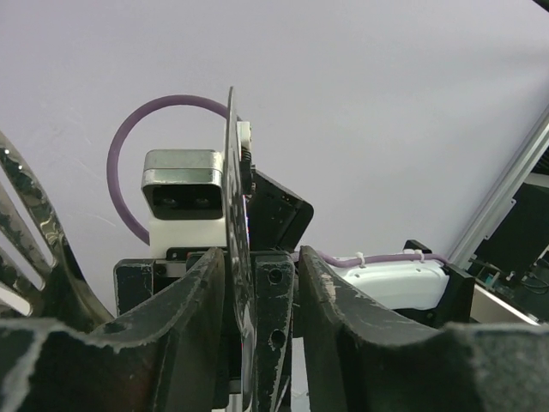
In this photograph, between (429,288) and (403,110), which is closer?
(429,288)

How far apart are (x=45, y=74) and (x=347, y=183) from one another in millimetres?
603

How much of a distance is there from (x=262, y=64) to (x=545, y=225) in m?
0.735

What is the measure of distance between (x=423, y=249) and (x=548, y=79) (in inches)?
21.14

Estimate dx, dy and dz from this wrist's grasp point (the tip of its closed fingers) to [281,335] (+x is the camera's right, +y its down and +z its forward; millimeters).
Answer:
(9, 49, 48)

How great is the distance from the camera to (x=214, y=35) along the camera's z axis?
675 millimetres

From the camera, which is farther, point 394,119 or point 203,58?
point 394,119

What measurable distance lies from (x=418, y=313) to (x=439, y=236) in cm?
38.8

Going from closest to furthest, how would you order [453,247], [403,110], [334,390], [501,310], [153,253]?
[334,390]
[153,253]
[403,110]
[453,247]
[501,310]

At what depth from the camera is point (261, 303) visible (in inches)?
7.81

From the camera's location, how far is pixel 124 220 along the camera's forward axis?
723 mm

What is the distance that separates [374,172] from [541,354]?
0.743 metres

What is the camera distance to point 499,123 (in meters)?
0.755

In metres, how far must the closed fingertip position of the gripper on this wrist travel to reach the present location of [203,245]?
0.087

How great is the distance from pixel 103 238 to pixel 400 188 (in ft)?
1.984

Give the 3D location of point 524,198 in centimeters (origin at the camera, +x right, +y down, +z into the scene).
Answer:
(58.8, -1.7, 87.9)

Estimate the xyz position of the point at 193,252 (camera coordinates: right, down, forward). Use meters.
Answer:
(-0.048, 0.028, 0.220)

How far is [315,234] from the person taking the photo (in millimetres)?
760

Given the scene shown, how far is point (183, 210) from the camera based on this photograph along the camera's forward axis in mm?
214

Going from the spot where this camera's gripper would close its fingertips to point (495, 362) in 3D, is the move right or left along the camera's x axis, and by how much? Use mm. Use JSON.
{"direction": "right", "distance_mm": 24}

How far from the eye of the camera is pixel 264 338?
7.67 inches

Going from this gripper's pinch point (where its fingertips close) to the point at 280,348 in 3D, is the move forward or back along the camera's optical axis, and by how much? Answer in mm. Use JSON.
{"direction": "forward", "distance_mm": 45}

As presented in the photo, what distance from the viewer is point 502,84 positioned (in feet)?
2.427

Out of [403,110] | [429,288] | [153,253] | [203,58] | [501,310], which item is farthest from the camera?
[501,310]

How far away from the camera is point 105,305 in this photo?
75.0 centimetres

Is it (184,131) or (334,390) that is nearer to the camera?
(334,390)

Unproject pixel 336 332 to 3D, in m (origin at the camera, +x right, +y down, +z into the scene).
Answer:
(0.012, 0.025, 0.073)
